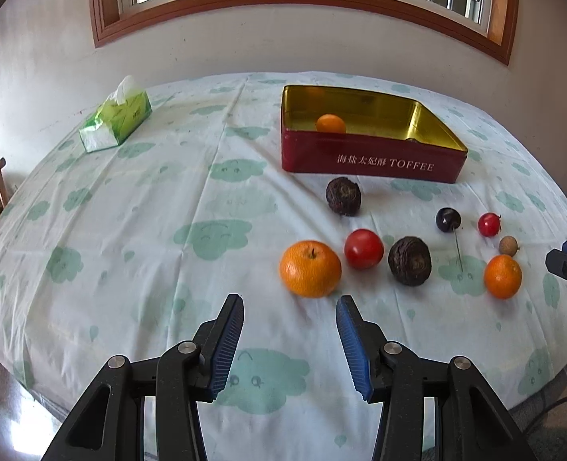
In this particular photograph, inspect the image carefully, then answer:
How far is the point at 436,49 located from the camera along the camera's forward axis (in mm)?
532

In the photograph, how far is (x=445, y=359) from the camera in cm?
13.2

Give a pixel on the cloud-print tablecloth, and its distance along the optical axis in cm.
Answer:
(127, 246), 20.1 cm

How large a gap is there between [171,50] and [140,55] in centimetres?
12.6

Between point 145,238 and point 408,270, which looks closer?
point 408,270

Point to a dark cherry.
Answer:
(448,220)

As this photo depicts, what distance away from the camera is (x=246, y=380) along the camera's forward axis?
13.3 cm

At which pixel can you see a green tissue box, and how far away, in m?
[116,120], 0.314 m

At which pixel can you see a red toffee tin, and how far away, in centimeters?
[371,162], 25.2 centimeters

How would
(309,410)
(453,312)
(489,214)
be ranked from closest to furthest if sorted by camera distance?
(309,410)
(453,312)
(489,214)

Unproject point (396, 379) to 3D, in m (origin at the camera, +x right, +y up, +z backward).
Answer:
(0.033, -0.044, -0.057)

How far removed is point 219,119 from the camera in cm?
36.5

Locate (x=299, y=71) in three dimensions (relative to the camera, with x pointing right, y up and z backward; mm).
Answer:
(49, 505, -660)

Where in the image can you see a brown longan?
(508, 244)

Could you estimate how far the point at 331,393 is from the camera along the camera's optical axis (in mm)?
126

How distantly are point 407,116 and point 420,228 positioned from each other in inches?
10.57

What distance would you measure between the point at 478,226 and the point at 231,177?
11.21 inches

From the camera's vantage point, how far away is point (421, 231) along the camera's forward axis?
8.36 inches

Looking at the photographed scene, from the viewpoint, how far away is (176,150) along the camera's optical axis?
308 millimetres

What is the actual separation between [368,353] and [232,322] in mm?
56

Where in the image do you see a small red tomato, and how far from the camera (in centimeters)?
[489,224], 19.5 centimeters

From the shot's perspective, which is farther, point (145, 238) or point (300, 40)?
point (300, 40)

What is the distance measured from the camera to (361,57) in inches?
23.93
